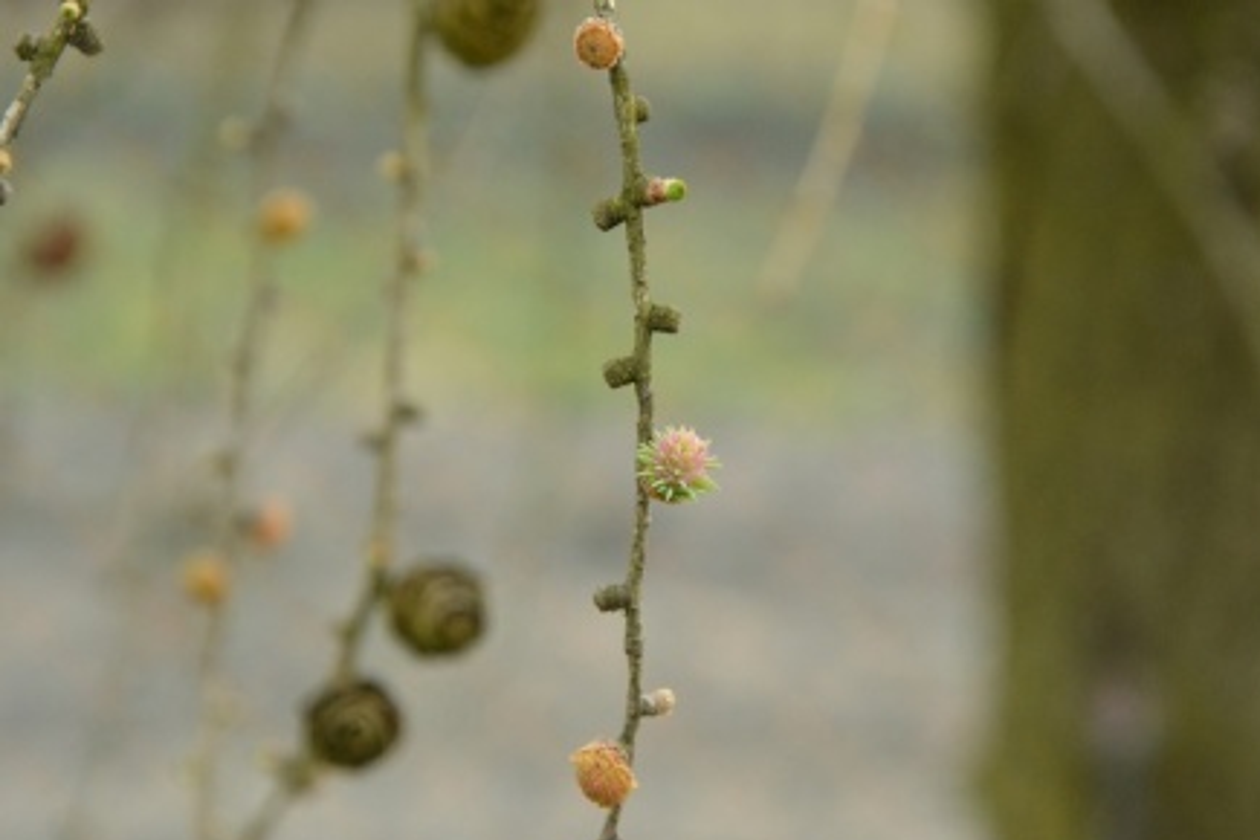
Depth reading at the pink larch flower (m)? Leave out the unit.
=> 0.666
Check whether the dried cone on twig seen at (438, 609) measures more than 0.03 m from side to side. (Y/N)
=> N
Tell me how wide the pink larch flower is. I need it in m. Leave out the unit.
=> 0.013
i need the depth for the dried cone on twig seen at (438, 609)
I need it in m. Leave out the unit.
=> 0.839
